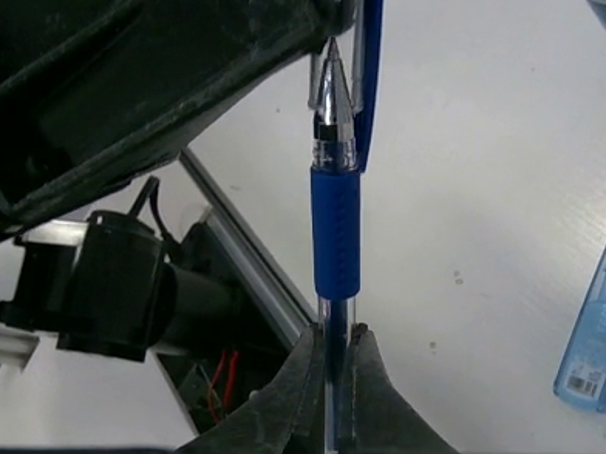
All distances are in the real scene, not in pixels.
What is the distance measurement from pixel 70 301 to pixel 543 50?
0.304 m

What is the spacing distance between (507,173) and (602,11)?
0.095 meters

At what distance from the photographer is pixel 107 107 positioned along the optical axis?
130mm

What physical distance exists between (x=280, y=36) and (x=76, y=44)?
0.043 m

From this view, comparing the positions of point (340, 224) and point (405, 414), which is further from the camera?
point (340, 224)

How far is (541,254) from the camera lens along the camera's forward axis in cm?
30.0

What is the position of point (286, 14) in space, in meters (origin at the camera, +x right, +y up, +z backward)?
(-0.003, 0.037, -0.108)

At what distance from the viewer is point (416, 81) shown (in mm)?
405

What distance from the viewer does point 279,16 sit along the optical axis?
10.9cm

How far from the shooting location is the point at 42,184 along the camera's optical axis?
0.139m

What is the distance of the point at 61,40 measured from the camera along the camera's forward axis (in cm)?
12.9

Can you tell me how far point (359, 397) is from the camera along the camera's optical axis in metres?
0.098

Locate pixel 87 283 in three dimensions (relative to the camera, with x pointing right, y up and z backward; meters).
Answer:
(-0.122, -0.033, -0.358)

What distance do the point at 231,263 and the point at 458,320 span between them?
0.209 meters

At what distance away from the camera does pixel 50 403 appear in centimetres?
64.5

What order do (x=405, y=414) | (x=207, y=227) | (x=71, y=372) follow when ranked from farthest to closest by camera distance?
1. (x=71, y=372)
2. (x=207, y=227)
3. (x=405, y=414)

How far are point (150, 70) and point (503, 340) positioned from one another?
0.781 feet

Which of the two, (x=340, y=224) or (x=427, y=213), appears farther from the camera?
(x=427, y=213)

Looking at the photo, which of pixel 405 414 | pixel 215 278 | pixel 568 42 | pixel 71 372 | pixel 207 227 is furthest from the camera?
pixel 71 372

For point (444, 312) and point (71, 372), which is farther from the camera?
point (71, 372)

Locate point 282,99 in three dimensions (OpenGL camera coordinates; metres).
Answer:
(-0.016, 0.104, -0.512)

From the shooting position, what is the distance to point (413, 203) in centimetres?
37.4

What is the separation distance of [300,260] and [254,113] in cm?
16.4
